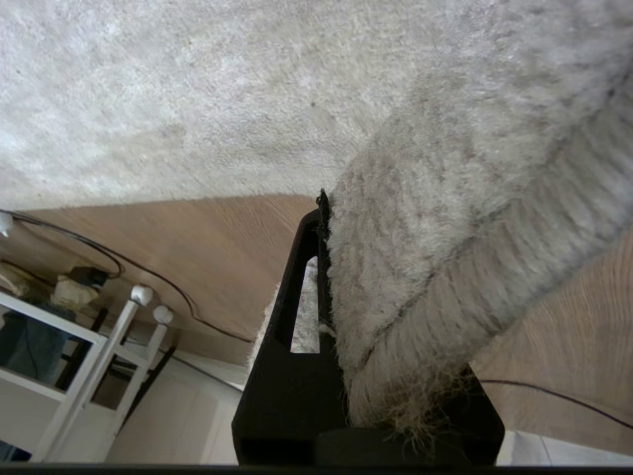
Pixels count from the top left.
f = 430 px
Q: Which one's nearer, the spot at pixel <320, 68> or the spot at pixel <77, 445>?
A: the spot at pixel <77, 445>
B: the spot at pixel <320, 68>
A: B
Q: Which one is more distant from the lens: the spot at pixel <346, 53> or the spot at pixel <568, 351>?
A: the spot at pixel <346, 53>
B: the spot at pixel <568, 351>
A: B
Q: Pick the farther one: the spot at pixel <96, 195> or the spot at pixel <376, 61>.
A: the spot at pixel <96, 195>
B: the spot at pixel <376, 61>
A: A
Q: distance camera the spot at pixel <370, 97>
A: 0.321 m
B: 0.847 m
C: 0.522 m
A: A
